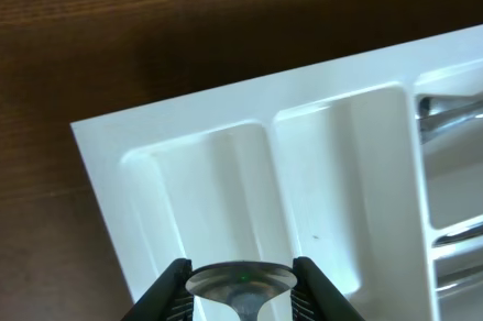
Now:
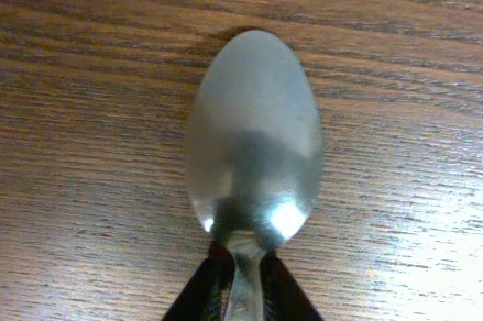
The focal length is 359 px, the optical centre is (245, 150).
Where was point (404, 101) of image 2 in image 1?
out of view
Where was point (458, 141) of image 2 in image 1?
out of view
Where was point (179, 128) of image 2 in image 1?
out of view
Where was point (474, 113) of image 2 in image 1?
out of view
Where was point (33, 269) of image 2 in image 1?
out of view
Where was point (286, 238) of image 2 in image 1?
out of view
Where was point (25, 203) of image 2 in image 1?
out of view
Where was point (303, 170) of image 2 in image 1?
out of view
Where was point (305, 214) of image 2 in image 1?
out of view
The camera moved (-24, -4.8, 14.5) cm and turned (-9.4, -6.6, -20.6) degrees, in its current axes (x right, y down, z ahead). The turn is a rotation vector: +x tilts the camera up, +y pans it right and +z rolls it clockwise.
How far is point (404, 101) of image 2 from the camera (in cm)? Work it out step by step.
In image 1: out of view, so can't triangulate
Depth: about 7.9 cm
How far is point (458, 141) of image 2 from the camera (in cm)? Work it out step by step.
In image 1: out of view, so can't triangulate
Depth: about 8.3 cm
